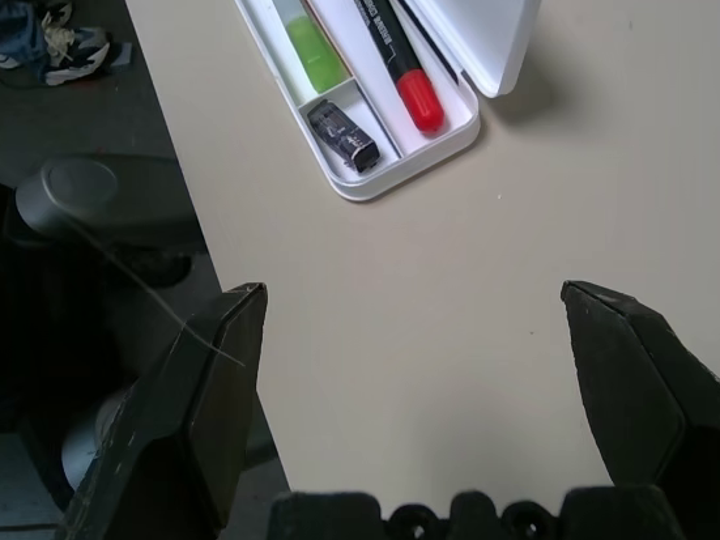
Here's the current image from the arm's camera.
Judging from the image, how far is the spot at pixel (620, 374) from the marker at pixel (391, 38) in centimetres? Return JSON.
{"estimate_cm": 24}
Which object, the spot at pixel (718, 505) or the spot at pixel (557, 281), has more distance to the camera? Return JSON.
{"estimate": "spot at pixel (557, 281)"}
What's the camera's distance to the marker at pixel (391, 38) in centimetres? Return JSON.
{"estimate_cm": 28}
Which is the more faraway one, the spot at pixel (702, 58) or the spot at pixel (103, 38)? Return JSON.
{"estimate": "spot at pixel (103, 38)"}
